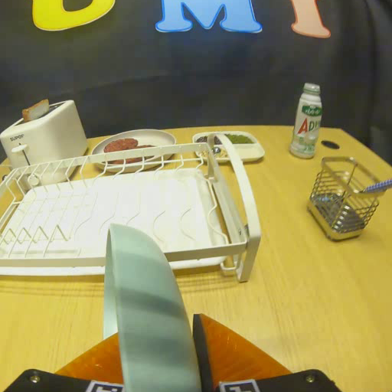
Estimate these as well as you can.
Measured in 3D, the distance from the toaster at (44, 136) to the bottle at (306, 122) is 52.4 centimetres.
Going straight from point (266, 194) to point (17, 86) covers 82.3 centimetres.
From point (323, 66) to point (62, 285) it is 107.3 centimetres.
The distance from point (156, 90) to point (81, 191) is 48.4 centimetres.
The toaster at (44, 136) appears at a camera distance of 40.0 centimetres.
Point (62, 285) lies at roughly 25.8 centimetres from the camera.
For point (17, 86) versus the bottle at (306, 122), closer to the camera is the bottle at (306, 122).
